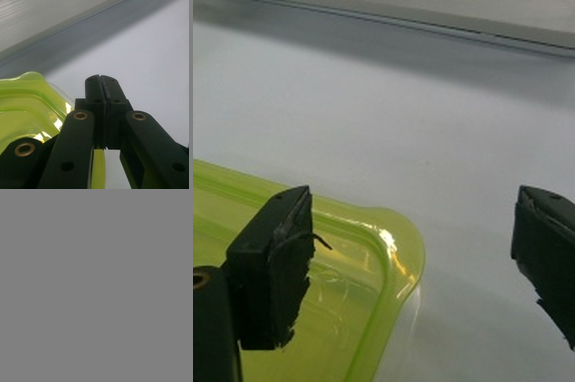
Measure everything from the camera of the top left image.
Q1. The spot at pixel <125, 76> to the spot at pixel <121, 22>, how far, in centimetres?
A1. 8.3 centimetres

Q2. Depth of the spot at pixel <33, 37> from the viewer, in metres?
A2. 0.181 metres

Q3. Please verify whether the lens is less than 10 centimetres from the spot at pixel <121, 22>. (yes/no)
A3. No

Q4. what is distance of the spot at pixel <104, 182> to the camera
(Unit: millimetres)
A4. 136 millimetres

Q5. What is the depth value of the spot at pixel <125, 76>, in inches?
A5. 7.7 inches

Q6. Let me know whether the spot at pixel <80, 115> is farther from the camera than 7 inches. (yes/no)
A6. No

